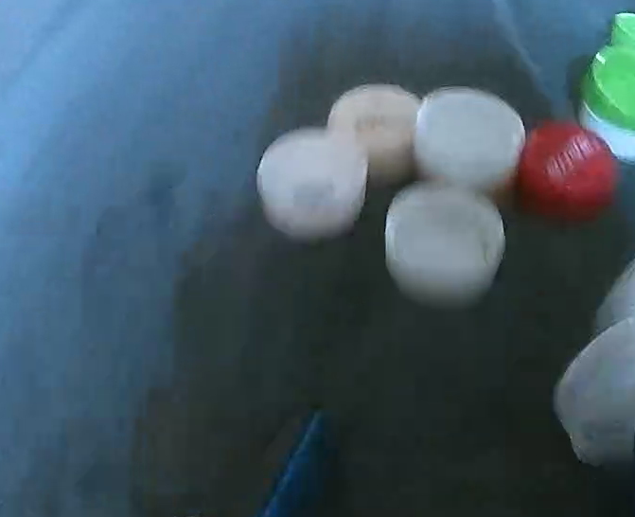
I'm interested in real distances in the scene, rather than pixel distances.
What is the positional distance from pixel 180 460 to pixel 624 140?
15.2cm

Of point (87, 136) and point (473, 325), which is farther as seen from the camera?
point (87, 136)

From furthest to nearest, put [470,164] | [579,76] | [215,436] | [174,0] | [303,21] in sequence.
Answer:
[174,0] → [303,21] → [579,76] → [470,164] → [215,436]

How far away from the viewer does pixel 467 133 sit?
0.15 metres

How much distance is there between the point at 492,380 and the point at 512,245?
4.0 centimetres

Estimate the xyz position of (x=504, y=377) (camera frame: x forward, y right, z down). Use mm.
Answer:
(125, 42, 27)

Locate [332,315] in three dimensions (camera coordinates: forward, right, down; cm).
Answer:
(14.1, 0.4, 1.4)

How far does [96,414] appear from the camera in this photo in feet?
0.44

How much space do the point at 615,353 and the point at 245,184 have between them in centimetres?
11.4

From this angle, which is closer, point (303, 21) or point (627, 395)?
point (627, 395)

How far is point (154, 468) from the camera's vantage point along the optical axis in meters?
0.12

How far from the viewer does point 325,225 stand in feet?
0.51

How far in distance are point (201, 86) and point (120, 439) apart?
0.416 ft

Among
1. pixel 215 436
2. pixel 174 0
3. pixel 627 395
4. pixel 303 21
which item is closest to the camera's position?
pixel 627 395

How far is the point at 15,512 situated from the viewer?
0.397ft

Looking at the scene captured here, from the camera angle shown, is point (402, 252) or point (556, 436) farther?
point (402, 252)

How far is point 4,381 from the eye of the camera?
143 millimetres

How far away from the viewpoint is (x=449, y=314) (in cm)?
13.7

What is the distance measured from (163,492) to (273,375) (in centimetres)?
3.8

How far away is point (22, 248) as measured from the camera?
0.557 feet

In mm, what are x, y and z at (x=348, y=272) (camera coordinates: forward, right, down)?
(148, 8, 3)

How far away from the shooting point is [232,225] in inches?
6.41
